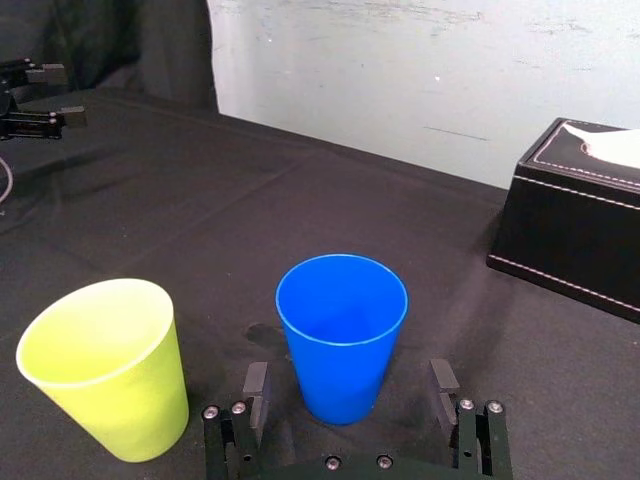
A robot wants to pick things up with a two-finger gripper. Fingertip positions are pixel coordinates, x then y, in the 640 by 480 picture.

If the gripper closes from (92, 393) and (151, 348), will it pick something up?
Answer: No

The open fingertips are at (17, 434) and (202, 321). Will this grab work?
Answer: Yes

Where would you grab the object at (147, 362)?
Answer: [[19, 420], [199, 324]]

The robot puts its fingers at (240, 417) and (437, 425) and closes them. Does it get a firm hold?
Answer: No

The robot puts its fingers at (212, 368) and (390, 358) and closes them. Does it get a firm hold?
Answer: No

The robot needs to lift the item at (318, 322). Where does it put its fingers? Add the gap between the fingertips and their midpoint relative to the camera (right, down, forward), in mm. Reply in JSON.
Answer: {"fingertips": [[260, 330], [421, 336]], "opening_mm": 85, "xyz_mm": [9, 46, 208]}

